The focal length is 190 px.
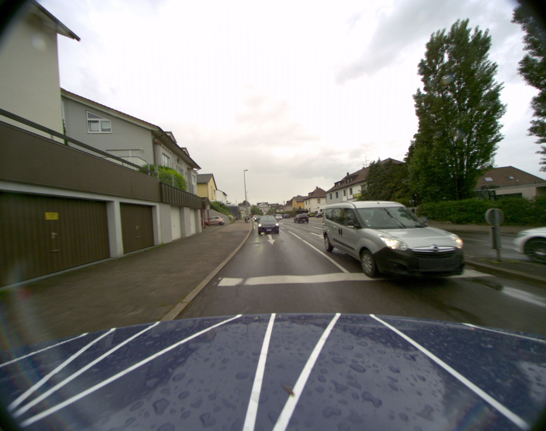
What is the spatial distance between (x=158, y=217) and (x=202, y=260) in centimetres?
513

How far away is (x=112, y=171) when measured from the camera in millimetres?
7190

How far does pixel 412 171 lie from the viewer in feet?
57.0

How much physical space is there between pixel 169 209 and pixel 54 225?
21.4 feet

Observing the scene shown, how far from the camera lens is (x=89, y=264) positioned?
6.40 m

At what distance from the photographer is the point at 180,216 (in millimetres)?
14228

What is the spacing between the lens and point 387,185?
24.0m

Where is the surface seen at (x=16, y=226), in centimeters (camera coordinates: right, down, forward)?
(-612, 21, 456)

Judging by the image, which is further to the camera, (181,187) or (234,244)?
(181,187)

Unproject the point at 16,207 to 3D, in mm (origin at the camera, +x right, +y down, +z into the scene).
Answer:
(-6160, -245, 4589)

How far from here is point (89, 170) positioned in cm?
625

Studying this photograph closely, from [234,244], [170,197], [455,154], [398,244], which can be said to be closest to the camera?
[398,244]

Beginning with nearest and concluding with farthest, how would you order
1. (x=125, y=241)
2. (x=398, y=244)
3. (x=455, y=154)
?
(x=398, y=244)
(x=125, y=241)
(x=455, y=154)

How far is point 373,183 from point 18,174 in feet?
96.5

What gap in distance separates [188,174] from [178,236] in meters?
16.8

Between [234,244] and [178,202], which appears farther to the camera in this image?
[178,202]

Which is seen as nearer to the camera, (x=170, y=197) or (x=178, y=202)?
(x=170, y=197)

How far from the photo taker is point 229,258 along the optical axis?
23.8 ft

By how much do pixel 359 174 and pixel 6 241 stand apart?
46.5 meters

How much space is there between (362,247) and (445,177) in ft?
55.3

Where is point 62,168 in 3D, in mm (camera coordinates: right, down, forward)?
(-5947, -1379, 5375)

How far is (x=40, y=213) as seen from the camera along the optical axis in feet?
16.7

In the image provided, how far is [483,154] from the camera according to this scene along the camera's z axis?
13851 mm
